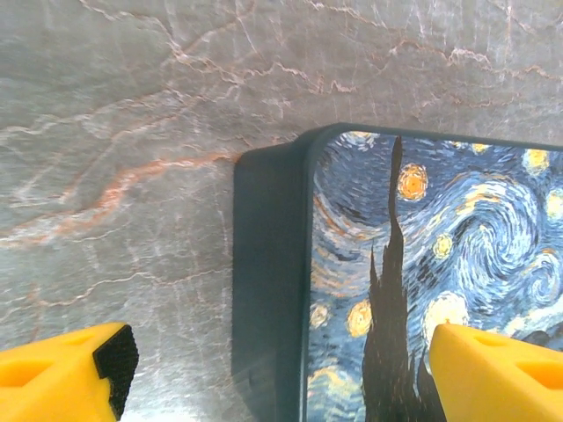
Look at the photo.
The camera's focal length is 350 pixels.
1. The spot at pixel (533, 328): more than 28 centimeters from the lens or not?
No.
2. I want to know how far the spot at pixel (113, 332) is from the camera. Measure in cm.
Close to 8.4 centimeters.
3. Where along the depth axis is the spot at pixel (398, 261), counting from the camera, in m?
Looks like 0.114 meters.
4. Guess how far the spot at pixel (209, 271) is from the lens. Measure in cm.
Looks like 16.4 centimeters.
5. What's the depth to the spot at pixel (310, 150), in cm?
I'd estimate 9.8 centimeters.
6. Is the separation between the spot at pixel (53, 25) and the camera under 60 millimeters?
No.
